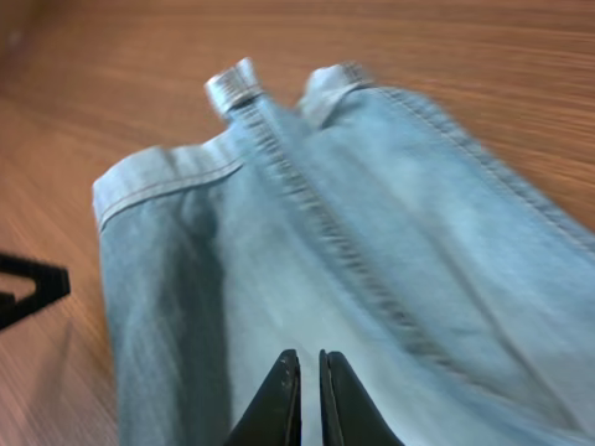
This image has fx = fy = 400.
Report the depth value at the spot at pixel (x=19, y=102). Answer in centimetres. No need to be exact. 51
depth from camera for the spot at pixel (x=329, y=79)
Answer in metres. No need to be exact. 0.24
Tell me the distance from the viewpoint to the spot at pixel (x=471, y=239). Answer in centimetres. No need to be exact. 18
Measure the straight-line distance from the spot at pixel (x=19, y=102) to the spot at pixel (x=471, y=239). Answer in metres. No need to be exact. 0.56
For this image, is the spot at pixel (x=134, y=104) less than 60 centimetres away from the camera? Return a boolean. True
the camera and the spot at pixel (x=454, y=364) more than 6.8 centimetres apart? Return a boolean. True
